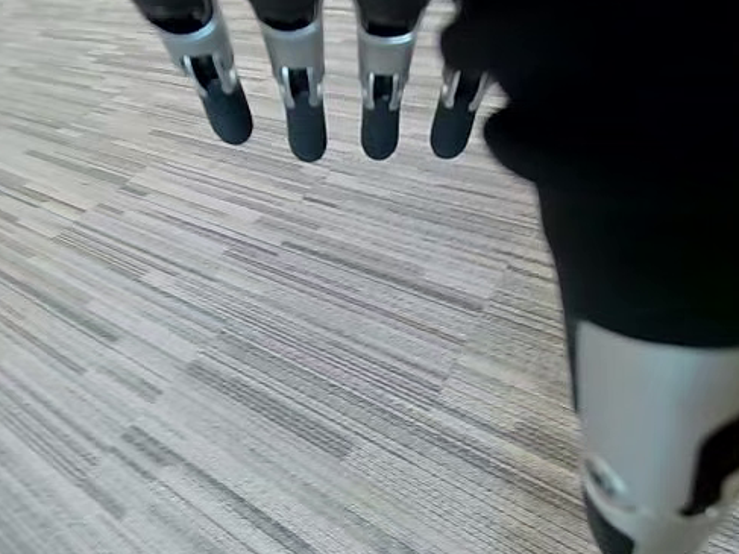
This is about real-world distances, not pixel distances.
**Question:** Calculate the distance from the spot at (317, 220) to the spot at (698, 471).
**Answer:** approximately 83.6 centimetres

**Question:** Calculate the distance from the spot at (707, 317) to the spot at (249, 512).
**Answer:** approximately 58.7 centimetres

**Question:** Calculate the distance from the spot at (292, 466) to the spot at (47, 184).
**Answer:** approximately 100.9 centimetres

**Question:** Of the spot at (292, 466) and the spot at (317, 220), which sits deeper in the scene?
**Answer:** the spot at (317, 220)

**Question:** How much distance separates the camera from the spot at (47, 184)?
**Answer:** approximately 116.6 centimetres

**Question:** What's the range from the camera to the spot at (427, 337)?
**Answer:** approximately 70.0 centimetres

**Question:** Give the depth of the spot at (249, 512) relative to the camera.
**Answer:** approximately 56.5 centimetres

